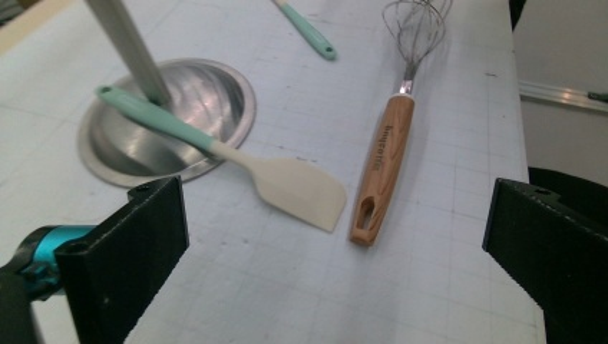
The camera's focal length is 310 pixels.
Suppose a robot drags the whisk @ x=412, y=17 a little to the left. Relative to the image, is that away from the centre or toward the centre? toward the centre
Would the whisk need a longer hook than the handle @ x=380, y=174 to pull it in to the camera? yes
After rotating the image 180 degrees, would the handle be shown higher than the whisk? yes
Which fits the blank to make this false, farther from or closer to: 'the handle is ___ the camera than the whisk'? farther from
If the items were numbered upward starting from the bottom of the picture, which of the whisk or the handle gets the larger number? the whisk
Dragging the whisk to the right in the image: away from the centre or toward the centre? away from the centre
